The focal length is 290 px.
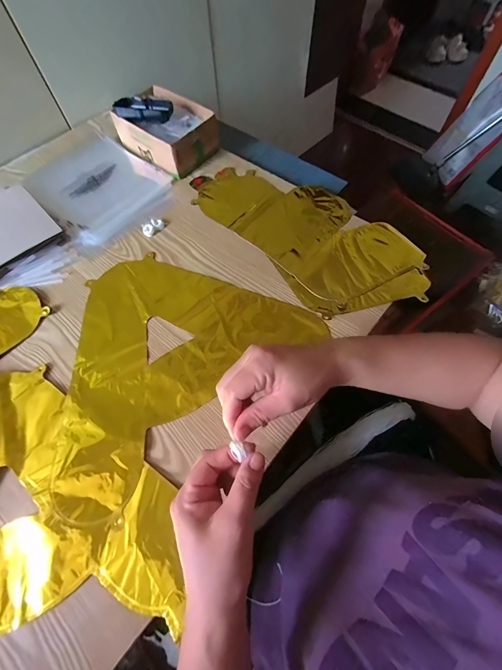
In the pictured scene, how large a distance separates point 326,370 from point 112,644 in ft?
1.13

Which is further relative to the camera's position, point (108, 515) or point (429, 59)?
point (429, 59)

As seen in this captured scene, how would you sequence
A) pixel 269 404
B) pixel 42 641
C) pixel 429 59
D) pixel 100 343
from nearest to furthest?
pixel 269 404 → pixel 42 641 → pixel 100 343 → pixel 429 59

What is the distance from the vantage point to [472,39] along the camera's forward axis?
6.021 feet

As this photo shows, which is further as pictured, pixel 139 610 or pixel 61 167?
pixel 61 167

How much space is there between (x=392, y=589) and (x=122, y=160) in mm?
793

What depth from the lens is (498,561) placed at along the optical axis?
0.613 feet

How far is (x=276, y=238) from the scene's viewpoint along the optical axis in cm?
51.4

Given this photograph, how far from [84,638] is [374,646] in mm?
283

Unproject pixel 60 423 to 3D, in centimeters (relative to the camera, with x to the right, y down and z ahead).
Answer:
(-24.7, 11.5, 38.1)

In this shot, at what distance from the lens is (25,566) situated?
31.7 centimetres

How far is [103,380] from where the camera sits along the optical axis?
1.343 ft

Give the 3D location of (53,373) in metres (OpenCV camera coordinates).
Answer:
(-0.281, 0.055, 0.419)

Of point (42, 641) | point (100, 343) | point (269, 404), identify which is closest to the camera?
point (269, 404)

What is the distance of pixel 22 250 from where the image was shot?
0.51 metres

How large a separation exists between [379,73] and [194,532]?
9.165 ft

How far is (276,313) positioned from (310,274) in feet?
0.30

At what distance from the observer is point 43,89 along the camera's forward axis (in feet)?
2.08

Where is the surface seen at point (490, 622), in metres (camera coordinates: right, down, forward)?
(0.140, 0.168, 0.172)

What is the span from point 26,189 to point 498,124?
77.83 inches

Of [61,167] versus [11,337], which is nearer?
[11,337]

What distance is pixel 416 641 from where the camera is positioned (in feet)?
0.62

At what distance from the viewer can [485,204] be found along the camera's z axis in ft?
5.71
